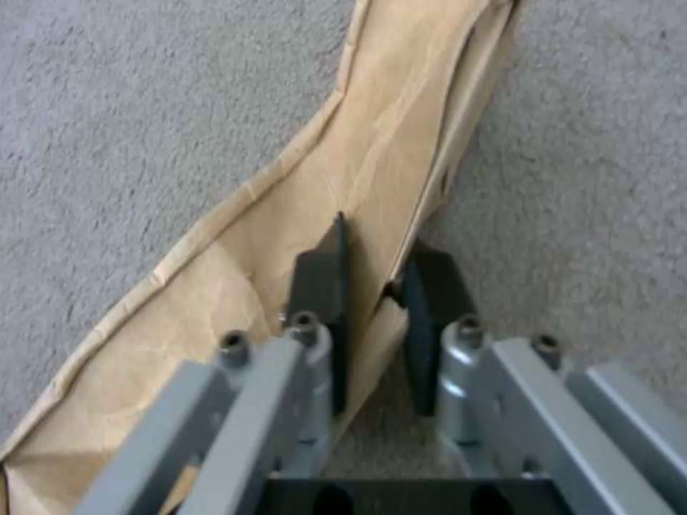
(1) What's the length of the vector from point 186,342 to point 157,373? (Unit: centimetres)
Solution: 1.4 centimetres.
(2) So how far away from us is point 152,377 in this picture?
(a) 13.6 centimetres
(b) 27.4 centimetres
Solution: (a)
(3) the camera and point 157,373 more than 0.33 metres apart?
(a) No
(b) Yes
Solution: (a)
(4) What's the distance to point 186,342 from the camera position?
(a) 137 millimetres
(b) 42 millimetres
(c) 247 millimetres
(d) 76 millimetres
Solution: (a)
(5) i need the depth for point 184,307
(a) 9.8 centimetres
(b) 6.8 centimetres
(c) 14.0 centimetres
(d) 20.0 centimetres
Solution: (c)
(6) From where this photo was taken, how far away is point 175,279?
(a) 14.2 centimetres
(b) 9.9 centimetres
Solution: (a)
